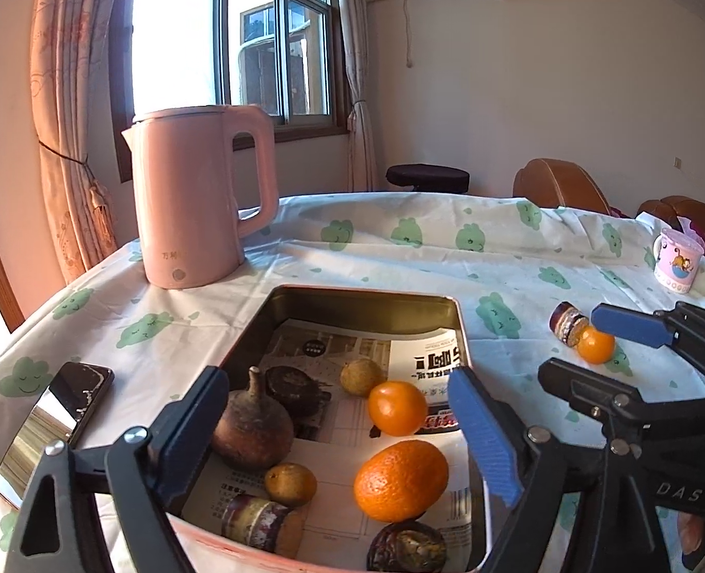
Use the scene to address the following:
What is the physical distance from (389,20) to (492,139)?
1.301 m

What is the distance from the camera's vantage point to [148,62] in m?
0.787

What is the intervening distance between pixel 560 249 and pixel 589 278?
0.070 meters

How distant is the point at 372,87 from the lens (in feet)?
7.164

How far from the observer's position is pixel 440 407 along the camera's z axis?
0.640 ft

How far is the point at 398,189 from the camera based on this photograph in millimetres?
2380

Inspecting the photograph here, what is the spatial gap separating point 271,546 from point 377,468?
2.32 inches

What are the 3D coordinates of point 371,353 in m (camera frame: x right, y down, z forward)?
(0.016, 0.054, 0.249)

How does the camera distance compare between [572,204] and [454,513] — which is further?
[572,204]

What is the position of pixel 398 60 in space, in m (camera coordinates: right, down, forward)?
(0.401, -1.834, 2.068)

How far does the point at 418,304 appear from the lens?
247 mm

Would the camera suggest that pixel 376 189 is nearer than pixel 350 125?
No

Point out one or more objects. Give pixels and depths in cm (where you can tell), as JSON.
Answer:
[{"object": "brown stemmed fruit", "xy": [253, 430], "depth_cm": 14.0}, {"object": "pink metal tin", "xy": [366, 293], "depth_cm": 24.9}, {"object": "phone", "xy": [57, 423]}, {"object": "printed mug", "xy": [676, 260]}, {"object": "pink kettle", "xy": [201, 201], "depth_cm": 32.2}]

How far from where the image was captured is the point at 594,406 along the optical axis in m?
0.094

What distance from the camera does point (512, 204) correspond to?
44.7 centimetres

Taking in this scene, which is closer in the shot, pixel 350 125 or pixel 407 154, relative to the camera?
pixel 350 125

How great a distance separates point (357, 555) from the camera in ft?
0.374

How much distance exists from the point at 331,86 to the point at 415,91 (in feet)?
2.283
